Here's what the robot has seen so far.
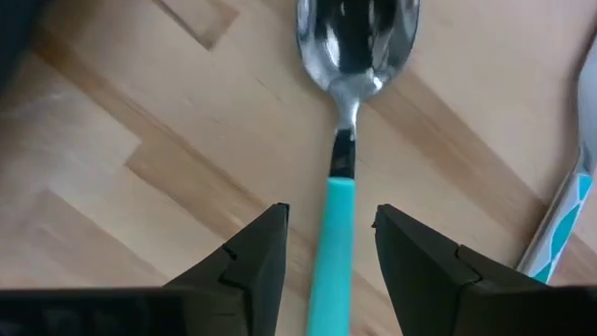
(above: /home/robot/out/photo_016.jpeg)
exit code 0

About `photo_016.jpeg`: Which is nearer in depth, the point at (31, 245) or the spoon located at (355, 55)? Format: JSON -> {"estimate": "spoon located at (355, 55)"}
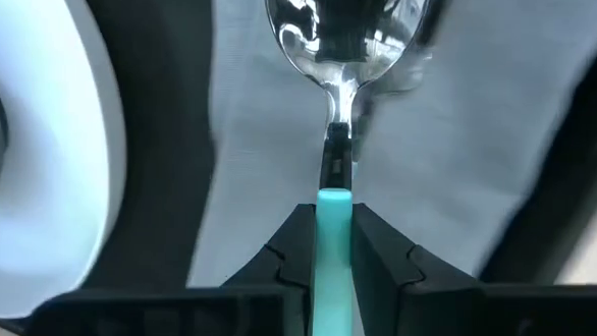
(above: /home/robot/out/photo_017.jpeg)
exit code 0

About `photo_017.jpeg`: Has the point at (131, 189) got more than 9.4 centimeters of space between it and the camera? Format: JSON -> {"estimate": true}
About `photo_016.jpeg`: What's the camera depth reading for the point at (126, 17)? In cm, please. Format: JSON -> {"estimate_cm": 11.9}
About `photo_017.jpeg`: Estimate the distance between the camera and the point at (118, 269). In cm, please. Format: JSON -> {"estimate_cm": 21.1}
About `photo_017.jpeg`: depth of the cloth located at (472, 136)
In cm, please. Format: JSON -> {"estimate_cm": 12.2}
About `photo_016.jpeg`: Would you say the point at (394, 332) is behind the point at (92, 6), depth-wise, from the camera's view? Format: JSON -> {"estimate": true}
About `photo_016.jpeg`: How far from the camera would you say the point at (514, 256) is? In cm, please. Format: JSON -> {"estimate_cm": 13.8}
